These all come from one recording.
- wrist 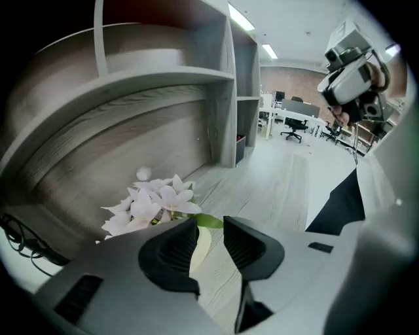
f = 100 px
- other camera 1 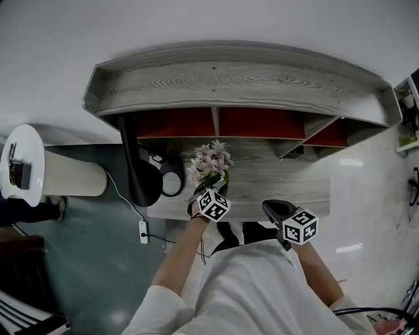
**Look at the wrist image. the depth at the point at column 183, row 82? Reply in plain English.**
It's 208 mm away.

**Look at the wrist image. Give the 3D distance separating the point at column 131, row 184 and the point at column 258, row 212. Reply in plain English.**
Around 391 mm, point to point.

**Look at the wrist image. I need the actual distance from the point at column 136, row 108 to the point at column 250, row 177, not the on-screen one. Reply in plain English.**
Close to 430 mm.

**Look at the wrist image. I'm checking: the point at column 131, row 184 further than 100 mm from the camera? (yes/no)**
Yes

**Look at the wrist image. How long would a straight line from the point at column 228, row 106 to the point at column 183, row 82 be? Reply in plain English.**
I'd say 157 mm.

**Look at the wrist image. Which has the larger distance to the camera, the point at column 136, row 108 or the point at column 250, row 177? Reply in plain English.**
The point at column 250, row 177 is the more distant one.

